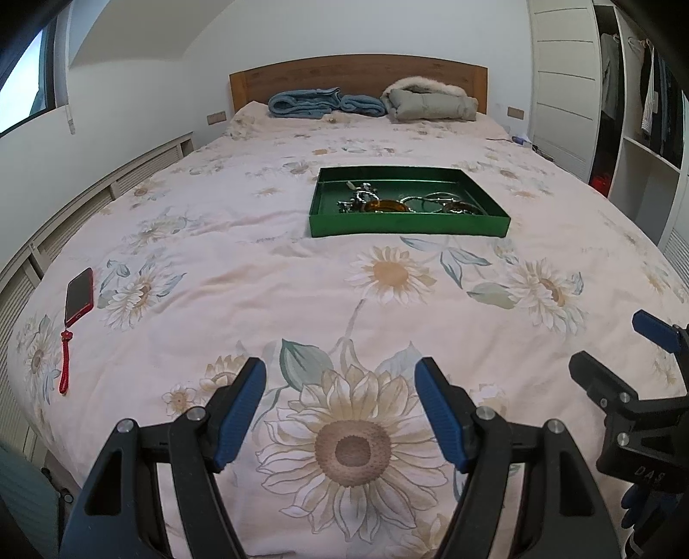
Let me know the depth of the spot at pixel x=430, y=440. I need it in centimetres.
It's 15.2 centimetres away.
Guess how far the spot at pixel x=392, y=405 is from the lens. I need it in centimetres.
Estimated at 17.9 centimetres.
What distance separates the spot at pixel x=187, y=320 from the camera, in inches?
It's about 10.4 inches away.
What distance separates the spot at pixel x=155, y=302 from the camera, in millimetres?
Maybe 295 millimetres.
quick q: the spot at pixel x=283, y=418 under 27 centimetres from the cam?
Yes.
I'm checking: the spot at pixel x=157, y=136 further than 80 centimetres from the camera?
Yes.
